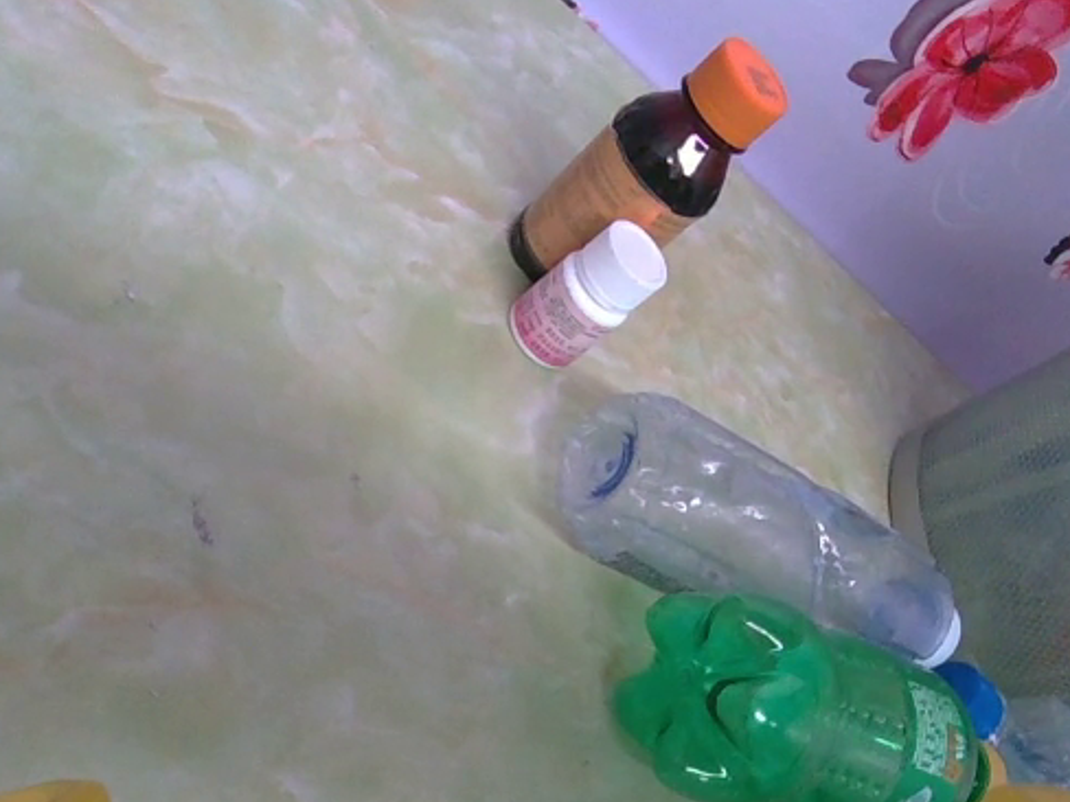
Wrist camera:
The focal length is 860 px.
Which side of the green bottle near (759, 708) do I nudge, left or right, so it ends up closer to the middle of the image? right
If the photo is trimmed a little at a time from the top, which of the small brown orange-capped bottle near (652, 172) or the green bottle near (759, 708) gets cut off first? the small brown orange-capped bottle
